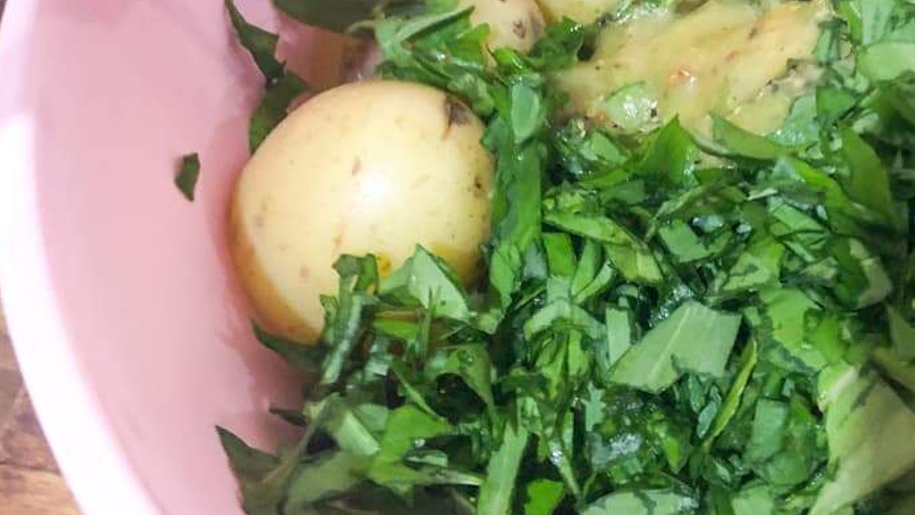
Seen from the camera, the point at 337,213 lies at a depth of 10.1 in.
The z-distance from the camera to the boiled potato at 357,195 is 10.1 in.
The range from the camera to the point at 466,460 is 9.9 in.
